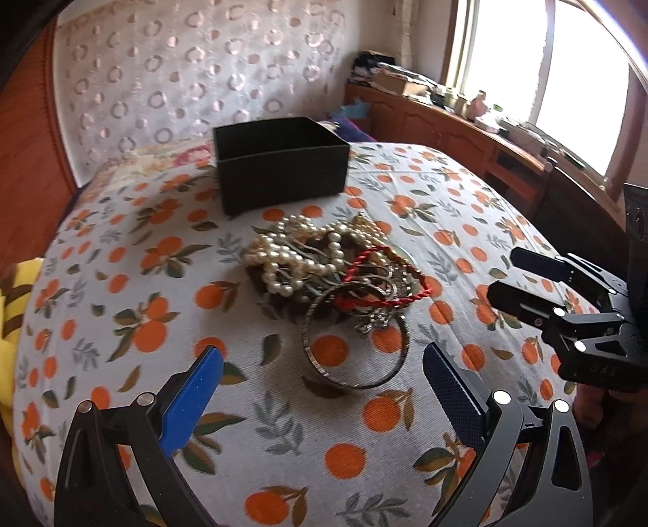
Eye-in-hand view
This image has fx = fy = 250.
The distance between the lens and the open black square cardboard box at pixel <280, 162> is 20.1 cm.
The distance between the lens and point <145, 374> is 11.8 cm.
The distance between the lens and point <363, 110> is 162.9 cm.
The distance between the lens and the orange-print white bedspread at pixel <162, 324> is 14.3 cm.
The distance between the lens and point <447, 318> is 16.6 cm.
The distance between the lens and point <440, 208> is 26.6 cm.
